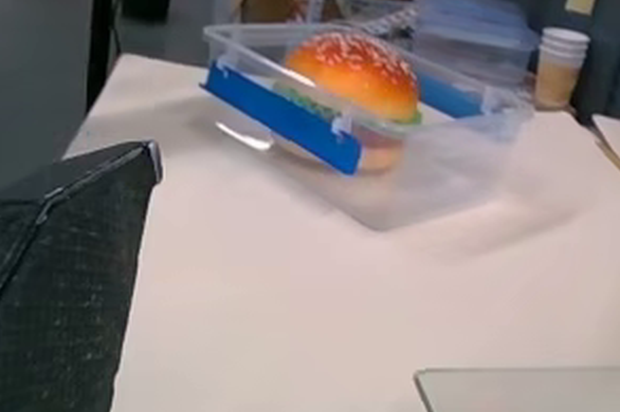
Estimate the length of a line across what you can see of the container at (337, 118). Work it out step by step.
Physical span ≈ 19.8 cm
Opposite edges: (209, 67), (496, 181)
Apparent span = sqrt((496 - 209)^2 + (181 - 67)^2) = 309 px
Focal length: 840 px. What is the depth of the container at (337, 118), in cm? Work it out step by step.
Depth = focal length * physical span / apparent span = 840 * 19.8 / 309 = 53.8 cm
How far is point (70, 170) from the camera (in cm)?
8.5
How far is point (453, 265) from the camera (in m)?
0.456
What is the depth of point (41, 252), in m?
0.071
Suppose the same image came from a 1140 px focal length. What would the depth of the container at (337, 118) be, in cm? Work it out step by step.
Depth = focal length * physical span / apparent span = 1140 * 19.8 / 309 = 73.0 cm
